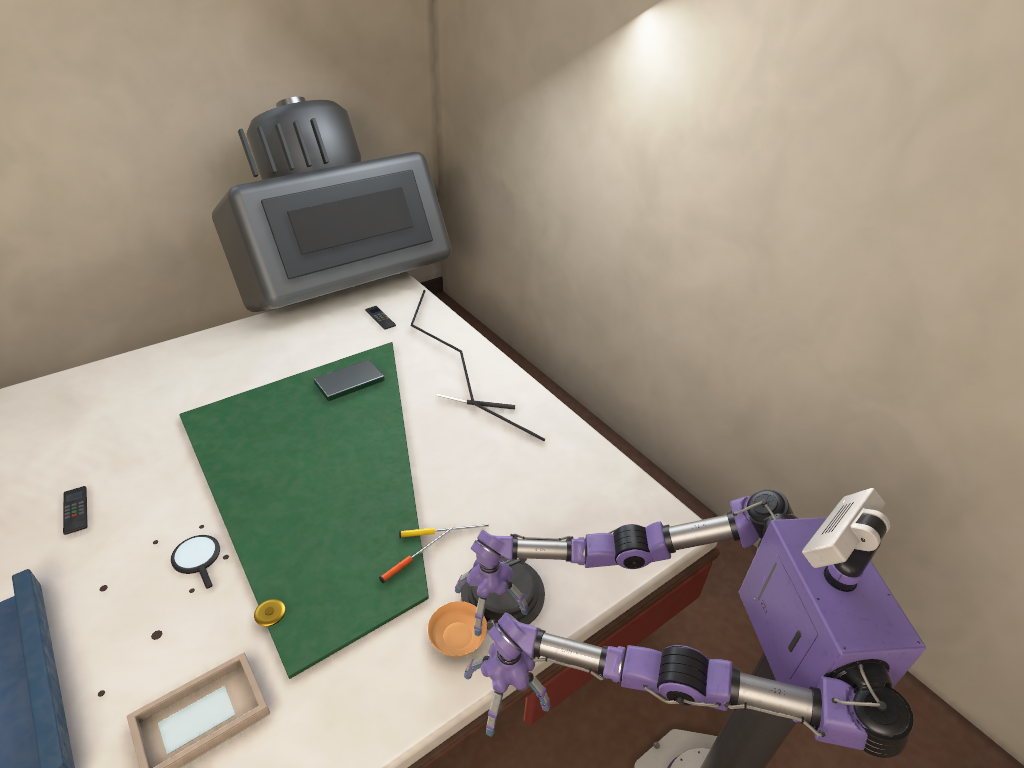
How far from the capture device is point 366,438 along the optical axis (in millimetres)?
2651

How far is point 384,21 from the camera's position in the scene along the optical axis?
3731 mm

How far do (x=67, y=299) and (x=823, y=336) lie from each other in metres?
3.824

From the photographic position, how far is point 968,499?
2257 mm

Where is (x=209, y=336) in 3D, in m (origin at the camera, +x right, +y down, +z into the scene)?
(-1.533, -0.241, 3.214)

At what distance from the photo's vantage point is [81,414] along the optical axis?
2.724 metres

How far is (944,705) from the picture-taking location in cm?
261.2

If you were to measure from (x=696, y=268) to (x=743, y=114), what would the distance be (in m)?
0.683

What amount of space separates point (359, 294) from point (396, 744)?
2.444 metres

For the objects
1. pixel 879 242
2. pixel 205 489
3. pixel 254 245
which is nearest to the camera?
pixel 879 242

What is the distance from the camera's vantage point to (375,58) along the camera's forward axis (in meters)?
3.812

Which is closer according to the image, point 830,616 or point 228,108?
point 830,616

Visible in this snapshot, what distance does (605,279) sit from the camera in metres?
3.429

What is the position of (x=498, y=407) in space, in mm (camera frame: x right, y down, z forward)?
(-61, 106, 2860)

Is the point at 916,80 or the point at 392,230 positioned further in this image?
the point at 392,230

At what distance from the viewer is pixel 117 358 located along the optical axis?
9.977 feet

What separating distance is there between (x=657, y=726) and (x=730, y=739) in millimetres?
715

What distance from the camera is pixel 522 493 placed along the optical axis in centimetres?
247.2

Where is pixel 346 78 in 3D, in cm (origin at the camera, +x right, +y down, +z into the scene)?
(-98.4, -181.6, 377.2)

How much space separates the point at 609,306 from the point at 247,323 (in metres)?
1.929

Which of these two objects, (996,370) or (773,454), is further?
(773,454)

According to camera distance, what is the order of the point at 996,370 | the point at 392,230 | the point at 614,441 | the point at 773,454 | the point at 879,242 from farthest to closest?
the point at 614,441
the point at 392,230
the point at 773,454
the point at 879,242
the point at 996,370

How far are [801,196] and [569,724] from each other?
87.22 inches
